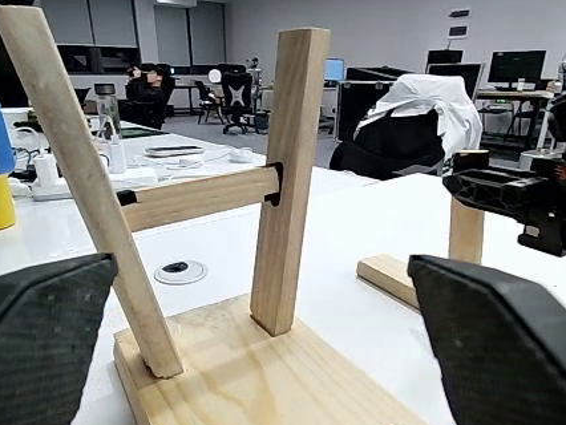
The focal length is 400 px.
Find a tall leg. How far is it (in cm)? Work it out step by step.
Pixel: (303, 49)
Endpoints: (268, 330), (305, 30)
Size in pixels = sqrt((305 - 268)**2 + (330 - 30)**2) = 302 px
Physical size ~ 20.5 cm
Distance = focal length * physical size / size in pixels = 400 * 20.5 / 302 = 27.2 cm
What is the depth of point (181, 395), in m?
0.24
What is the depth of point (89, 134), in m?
0.20
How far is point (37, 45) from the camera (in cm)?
17.6
